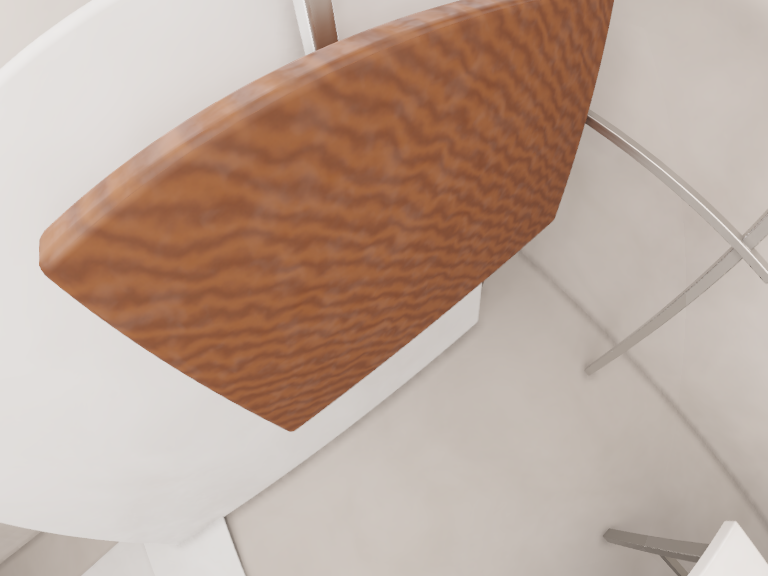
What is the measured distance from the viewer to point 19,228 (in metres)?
0.32

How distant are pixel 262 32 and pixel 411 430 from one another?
4.412ft

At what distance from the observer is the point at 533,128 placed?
0.62m

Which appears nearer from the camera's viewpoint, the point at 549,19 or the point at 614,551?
the point at 549,19

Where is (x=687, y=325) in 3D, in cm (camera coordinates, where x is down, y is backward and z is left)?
(13.2, -105.5, -106.7)

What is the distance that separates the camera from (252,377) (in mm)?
571

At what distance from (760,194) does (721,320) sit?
0.48 metres

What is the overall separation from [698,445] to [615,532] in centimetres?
59.5

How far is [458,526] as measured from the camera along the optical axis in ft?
3.96

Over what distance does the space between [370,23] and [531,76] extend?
258mm

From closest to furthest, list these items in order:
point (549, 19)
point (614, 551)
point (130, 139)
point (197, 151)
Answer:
1. point (197, 151)
2. point (130, 139)
3. point (549, 19)
4. point (614, 551)

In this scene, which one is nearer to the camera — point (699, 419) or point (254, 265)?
point (254, 265)

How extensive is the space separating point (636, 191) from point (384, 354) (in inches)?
35.32

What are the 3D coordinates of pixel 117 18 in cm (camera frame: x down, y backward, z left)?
(-28.6, -26.6, 28.3)

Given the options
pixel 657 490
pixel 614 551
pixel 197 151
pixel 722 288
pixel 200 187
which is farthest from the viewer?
pixel 657 490

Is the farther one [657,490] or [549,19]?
[657,490]

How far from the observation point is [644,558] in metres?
1.03

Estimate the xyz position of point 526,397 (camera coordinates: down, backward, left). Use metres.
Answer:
(0.434, -1.410, -0.564)

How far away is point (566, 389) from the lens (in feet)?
4.62

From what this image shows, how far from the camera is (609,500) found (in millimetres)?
1175

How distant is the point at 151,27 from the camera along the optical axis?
29.9 cm

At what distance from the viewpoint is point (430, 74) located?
38.8 cm

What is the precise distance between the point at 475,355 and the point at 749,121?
49.74 inches
